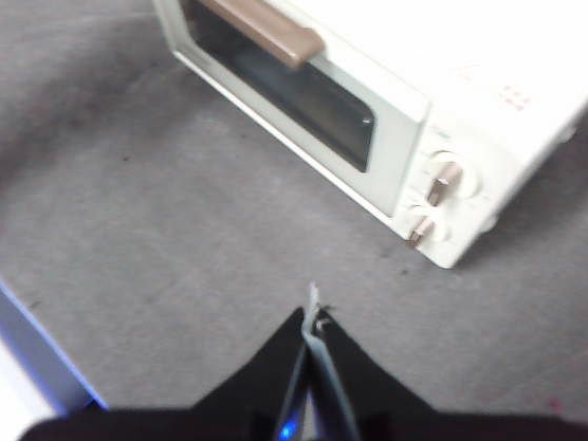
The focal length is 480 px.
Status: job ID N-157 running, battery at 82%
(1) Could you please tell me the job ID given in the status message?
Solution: The job ID is N-157.
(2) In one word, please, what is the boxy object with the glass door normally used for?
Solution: Cooking
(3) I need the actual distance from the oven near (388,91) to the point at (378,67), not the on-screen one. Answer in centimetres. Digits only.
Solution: 1.6
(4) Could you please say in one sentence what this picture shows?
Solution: The picture shows a white toaster oven with a brown handle and knobs on a grey surface, with a dark gripper at the bottom edge.
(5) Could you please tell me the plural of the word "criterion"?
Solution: The plural of "criterion" is "criteria".
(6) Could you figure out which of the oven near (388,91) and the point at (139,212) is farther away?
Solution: point at (139,212)
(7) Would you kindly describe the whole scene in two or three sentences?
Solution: A white toaster oven with a glass door, a brown handle and two brown-tipped knobs sits on a grey surface at the top of the view. The dark gripper is at the bottom, with a small blue glow near it. Part of a blue-and-white object is visible at the lower left.
